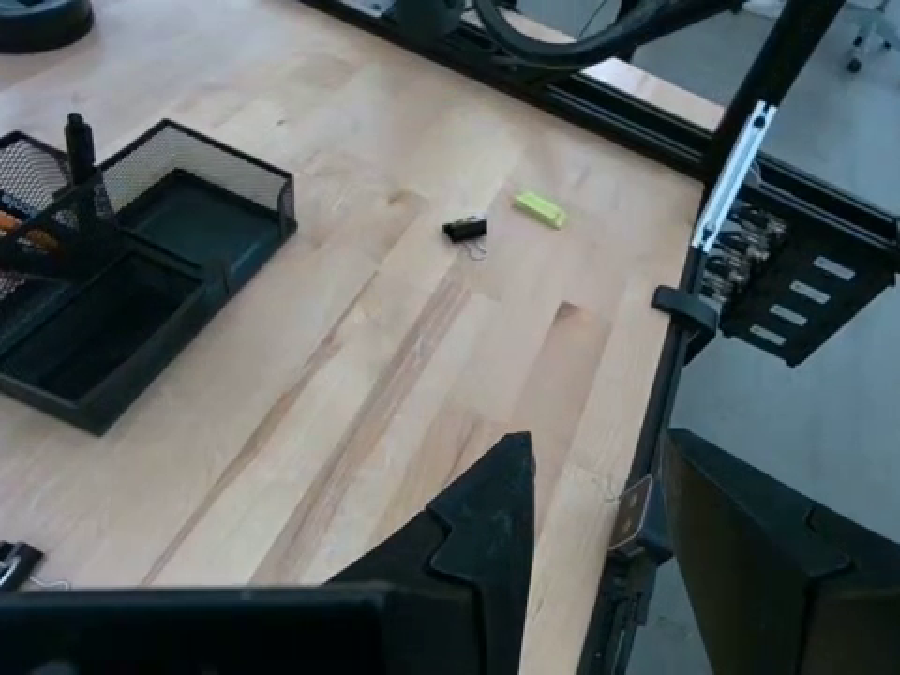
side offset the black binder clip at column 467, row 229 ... left: 0.071 m
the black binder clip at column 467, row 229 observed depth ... 0.513 m
